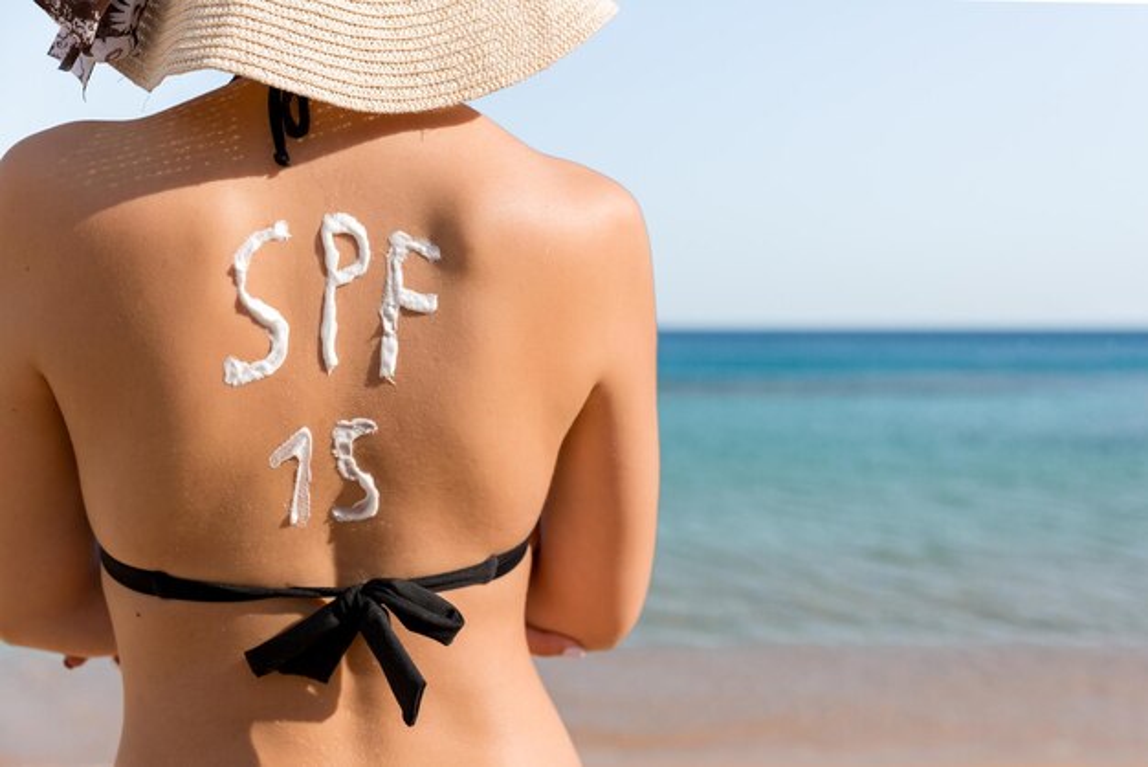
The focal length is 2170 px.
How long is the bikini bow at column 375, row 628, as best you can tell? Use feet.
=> 0.5 feet
